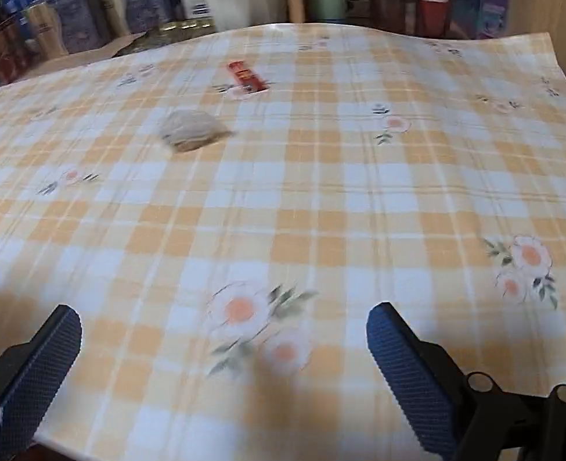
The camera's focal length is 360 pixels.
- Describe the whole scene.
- A table is covered with a pale yellow and white checked cloth printed with flowers and leaves. A small crumpled whitish item and a small red item lie toward the far side, and dark gripper fingers show at the lower left and right edges. Some blurry objects are visible in the background beyond the table.
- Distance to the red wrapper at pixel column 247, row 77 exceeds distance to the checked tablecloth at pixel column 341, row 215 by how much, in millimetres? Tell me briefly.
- 152 millimeters behind.
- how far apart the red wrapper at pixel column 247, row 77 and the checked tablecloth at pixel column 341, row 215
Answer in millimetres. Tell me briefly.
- Estimated: 247 millimeters.
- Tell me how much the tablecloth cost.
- I can't tell what the tablecloth cost from a photo.
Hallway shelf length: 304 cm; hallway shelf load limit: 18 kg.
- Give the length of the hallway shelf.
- The hallway shelf is 304 cm long.
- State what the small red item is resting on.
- The small red item is resting on the checked, flower-printed tablecloth.
